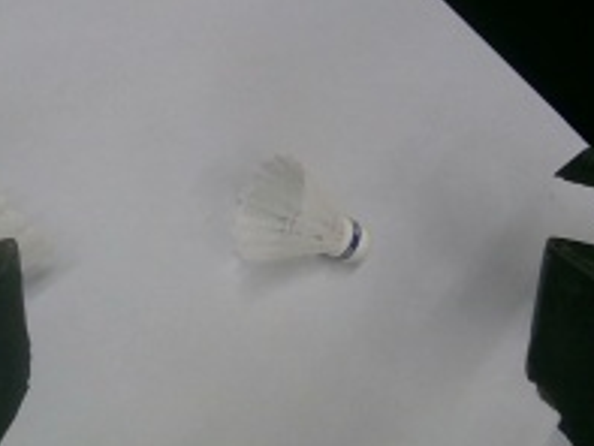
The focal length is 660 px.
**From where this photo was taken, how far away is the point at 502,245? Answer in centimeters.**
It's roughly 48.7 centimeters from the lens.

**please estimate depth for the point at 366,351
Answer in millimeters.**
Depth: 395 millimeters.

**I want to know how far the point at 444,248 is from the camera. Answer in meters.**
0.461 meters or so.

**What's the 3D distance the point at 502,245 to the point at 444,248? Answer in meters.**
About 0.052 meters apart.

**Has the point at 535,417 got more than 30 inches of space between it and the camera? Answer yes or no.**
no

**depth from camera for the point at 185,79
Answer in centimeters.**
It's about 42.2 centimeters away.

